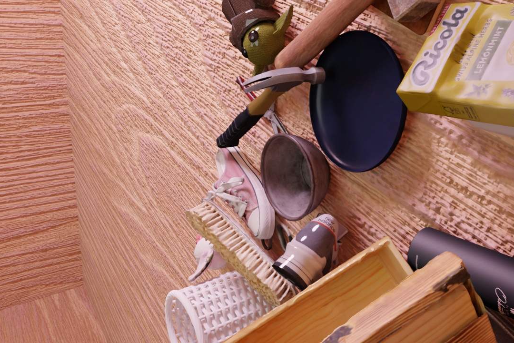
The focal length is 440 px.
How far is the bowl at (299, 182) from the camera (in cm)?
72.8
